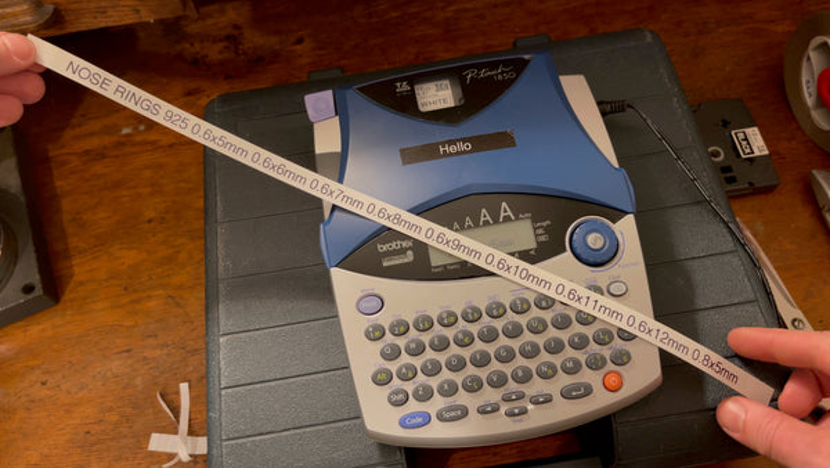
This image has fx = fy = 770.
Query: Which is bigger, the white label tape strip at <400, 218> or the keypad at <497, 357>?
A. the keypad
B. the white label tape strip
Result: B. the white label tape strip
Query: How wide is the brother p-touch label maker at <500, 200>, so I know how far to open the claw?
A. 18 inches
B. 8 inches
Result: B. 8 inches
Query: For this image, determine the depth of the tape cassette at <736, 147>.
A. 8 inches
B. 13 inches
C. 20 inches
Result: C. 20 inches
